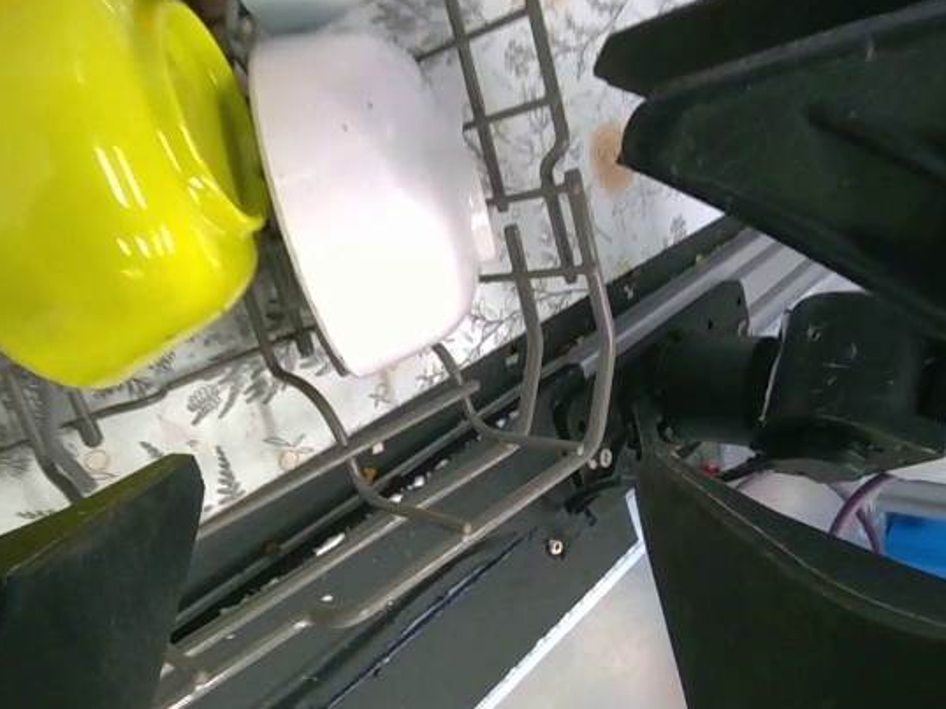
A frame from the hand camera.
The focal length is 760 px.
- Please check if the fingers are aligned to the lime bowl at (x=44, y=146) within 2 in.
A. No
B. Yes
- A.
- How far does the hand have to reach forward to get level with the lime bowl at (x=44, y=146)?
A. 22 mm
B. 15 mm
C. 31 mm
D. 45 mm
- D.
